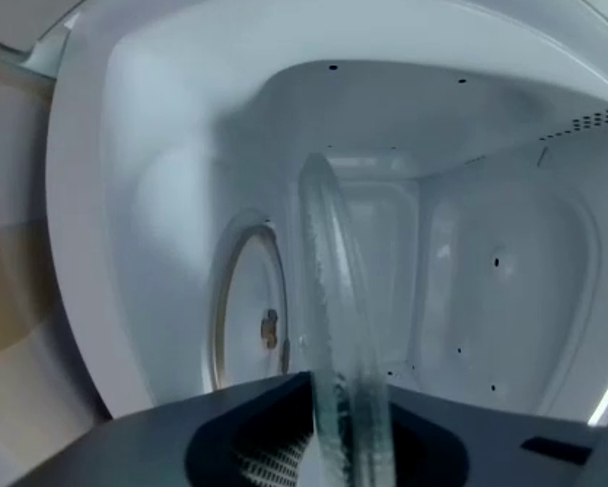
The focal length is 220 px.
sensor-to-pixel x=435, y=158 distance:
18.1 centimeters
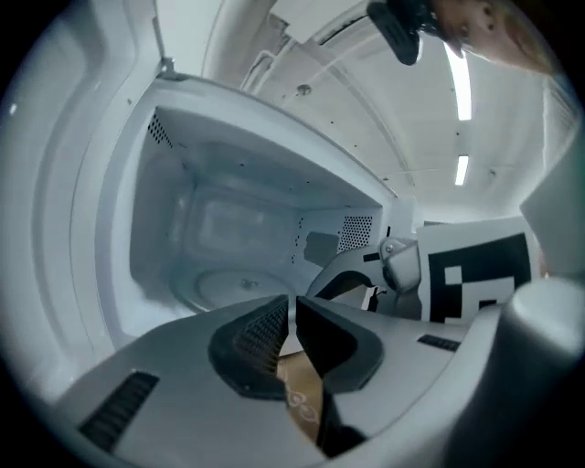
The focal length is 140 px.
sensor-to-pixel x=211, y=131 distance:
9.0 centimeters
